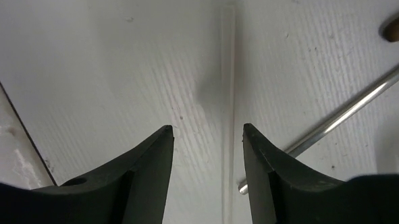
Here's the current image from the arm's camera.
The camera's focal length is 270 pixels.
How much more forward travel do the fingers need to be level with the silvery chopstick near (352, 104) in centimeters? Answer: About 1.9 centimeters.
Lateral offset direction of the silvery chopstick near (352, 104) relative to the TCP: left or right? Answer: I'm going with right.
